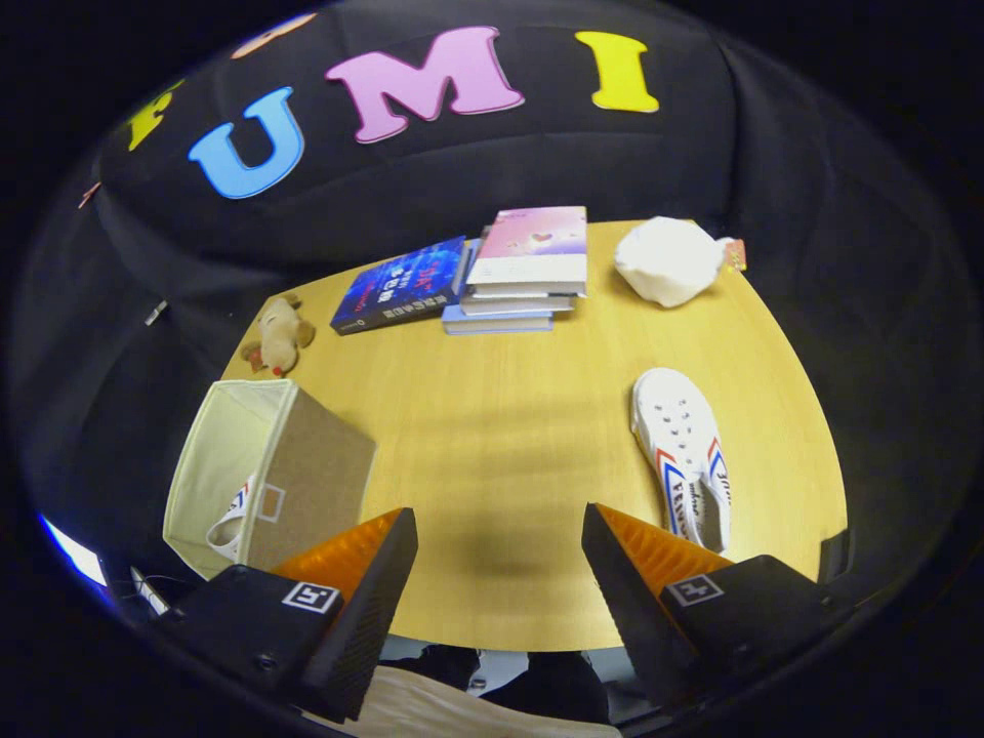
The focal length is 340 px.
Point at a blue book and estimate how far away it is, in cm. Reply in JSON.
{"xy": [462, 324], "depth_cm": 49.5}
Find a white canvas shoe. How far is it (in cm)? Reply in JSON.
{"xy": [671, 418], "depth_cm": 31.7}
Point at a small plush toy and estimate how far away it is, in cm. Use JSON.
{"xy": [284, 331], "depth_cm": 57.6}
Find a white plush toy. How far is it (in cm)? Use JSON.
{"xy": [667, 252], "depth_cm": 38.6}
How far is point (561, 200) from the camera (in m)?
0.67
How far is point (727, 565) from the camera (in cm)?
7.3
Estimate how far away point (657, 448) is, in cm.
30.3
